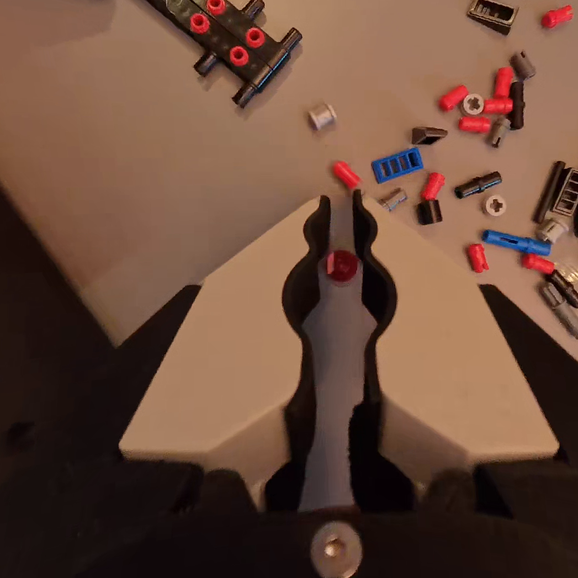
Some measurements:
What's the range from the camera to the small red pin located at (340,268)? In millimeters, please. Format: JSON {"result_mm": 154}
What distance separates the point at (462,571) from the camera? In millimeters, please. Format: JSON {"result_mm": 49}
Are the camera and the point at (433,273) more than 130 mm apart? Format: JSON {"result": false}
Tell me the distance from the camera to the point at (1,322). In millimeters, please. Format: JSON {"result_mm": 143}
Distance of the point at (291,448) from the lens? In millimeters, please. Format: JSON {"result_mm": 76}
How far does the camera sit from the point at (533,334)? In millimeters, please. Format: JSON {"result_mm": 79}
